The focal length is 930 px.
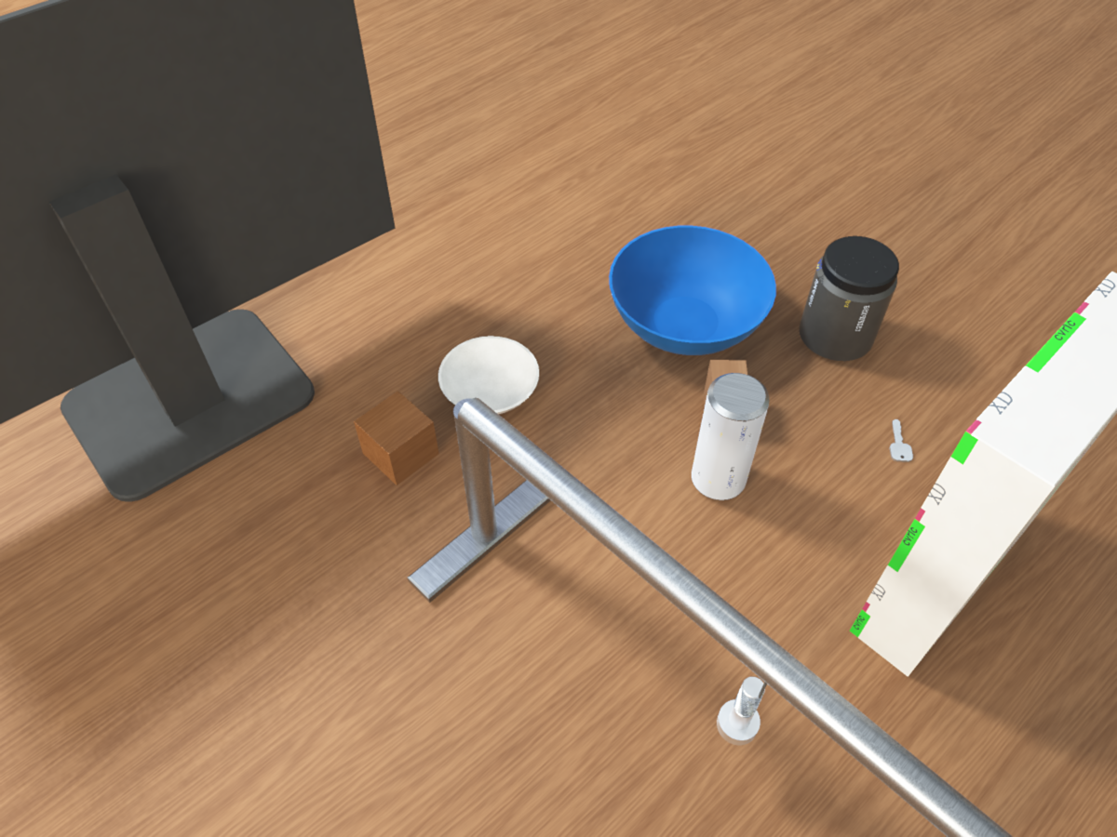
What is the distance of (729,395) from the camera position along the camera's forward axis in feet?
2.630

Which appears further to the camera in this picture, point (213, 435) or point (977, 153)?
point (977, 153)

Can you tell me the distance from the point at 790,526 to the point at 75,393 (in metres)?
0.733

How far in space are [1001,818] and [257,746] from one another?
588mm

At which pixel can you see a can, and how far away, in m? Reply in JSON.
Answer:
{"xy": [729, 435], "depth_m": 0.809}

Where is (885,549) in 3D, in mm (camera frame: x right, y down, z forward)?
(303, 121, 863)

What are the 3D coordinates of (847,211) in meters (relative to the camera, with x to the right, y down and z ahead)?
(0.357, -0.256, 1.150)

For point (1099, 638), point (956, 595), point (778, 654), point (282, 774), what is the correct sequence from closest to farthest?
point (778, 654)
point (956, 595)
point (282, 774)
point (1099, 638)

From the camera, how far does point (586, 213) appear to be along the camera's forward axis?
114.8 centimetres

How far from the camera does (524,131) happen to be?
4.097 feet

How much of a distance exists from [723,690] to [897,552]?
0.191m

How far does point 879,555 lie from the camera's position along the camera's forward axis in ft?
2.817

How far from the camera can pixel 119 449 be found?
36.21 inches

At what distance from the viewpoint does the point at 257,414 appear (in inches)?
37.25

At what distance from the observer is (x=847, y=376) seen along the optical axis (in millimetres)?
989

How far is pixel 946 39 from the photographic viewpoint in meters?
1.385

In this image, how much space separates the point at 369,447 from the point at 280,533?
0.114 metres

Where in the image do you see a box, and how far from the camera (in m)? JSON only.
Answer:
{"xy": [997, 483], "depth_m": 0.586}

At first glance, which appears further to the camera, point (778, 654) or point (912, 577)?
point (912, 577)
